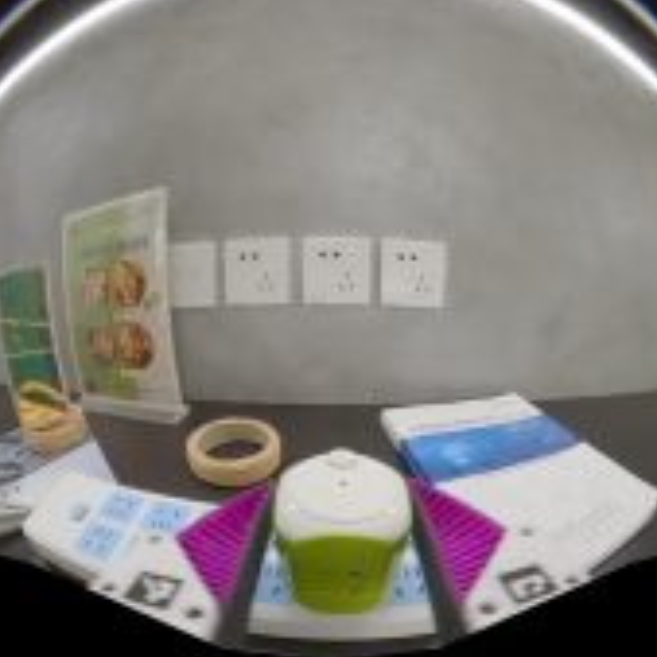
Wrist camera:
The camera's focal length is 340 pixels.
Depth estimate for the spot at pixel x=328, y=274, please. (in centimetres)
43.5
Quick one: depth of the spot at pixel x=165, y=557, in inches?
3.0
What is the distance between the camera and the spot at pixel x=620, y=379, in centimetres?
46.1
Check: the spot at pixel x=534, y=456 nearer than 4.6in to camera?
No
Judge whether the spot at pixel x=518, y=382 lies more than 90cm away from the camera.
No
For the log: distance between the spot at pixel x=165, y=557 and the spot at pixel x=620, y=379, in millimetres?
721
